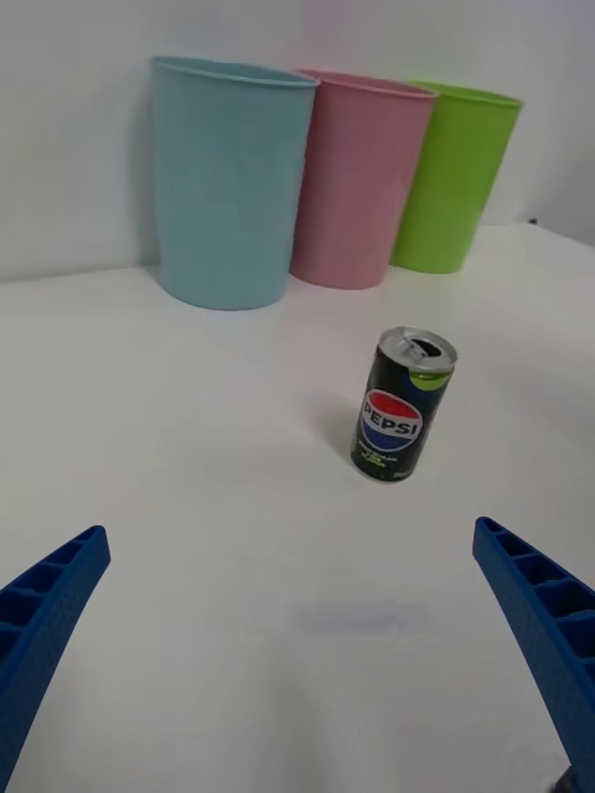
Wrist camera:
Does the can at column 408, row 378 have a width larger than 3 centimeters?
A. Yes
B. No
A. Yes

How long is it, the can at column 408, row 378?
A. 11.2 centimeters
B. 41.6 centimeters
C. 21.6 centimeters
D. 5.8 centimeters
A. 11.2 centimeters

